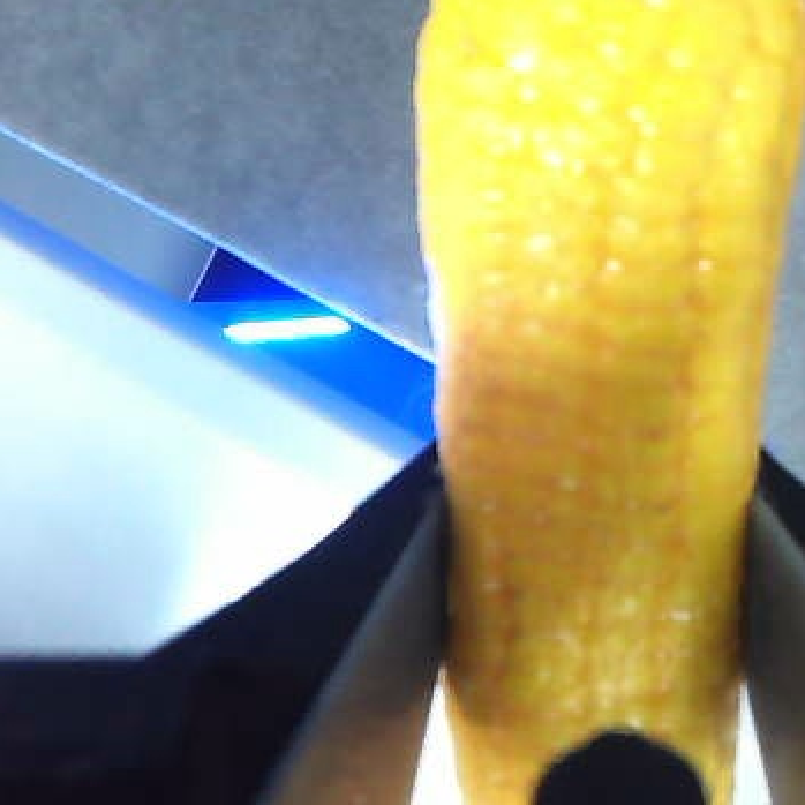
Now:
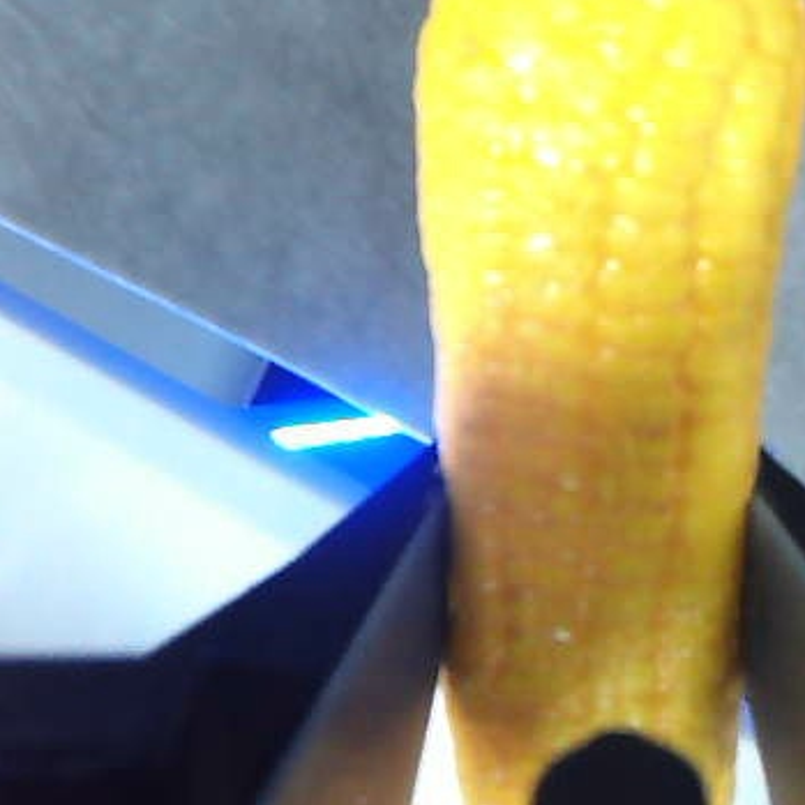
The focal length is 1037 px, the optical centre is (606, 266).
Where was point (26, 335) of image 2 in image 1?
out of view
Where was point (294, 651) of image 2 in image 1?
on the gripper
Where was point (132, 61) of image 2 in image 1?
out of view
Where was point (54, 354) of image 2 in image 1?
out of view
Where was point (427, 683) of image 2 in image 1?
on the gripper
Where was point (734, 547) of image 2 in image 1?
on the gripper
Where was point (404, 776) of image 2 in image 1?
on the gripper
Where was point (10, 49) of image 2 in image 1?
out of view
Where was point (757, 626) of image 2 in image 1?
on the gripper
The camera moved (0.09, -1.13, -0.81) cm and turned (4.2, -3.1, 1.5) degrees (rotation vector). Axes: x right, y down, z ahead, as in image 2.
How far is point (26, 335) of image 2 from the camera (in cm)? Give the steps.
Match in image 1: out of view, so can't triangulate
Depth: about 31.6 cm
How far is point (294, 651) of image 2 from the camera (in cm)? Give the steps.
Match in image 1: it moves with the camera, so can't triangulate
Depth: about 8.1 cm
